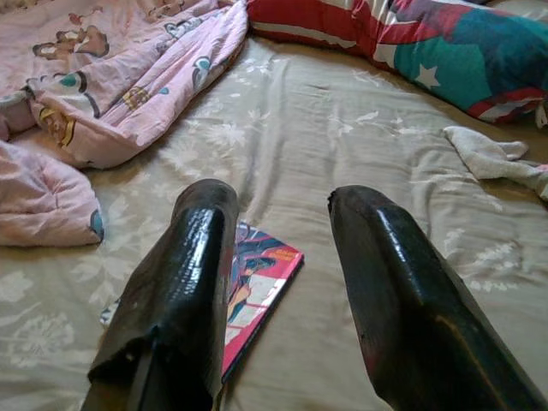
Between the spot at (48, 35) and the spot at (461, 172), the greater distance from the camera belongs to the spot at (48, 35).
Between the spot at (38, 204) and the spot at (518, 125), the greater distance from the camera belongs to the spot at (518, 125).
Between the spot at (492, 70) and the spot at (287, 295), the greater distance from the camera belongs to the spot at (492, 70).
